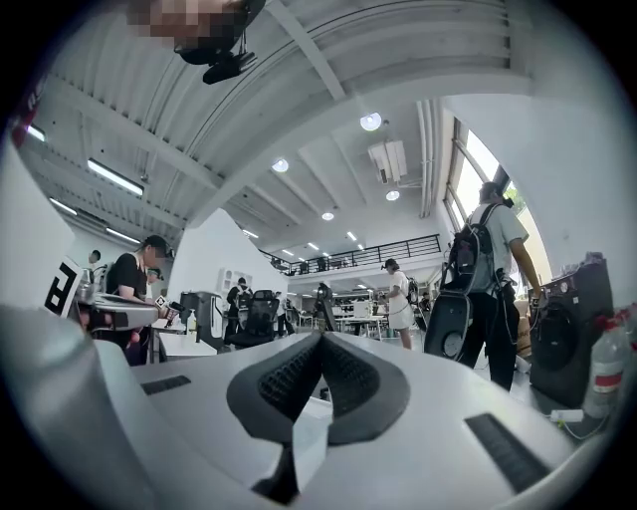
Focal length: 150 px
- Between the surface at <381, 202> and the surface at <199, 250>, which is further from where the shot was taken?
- That would be the surface at <381, 202>.
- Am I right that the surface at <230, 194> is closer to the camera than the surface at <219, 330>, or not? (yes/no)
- yes
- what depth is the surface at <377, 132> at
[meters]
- Its depth is about 4.01 meters.
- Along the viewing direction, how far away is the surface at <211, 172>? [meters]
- Depth: 1.76 meters.
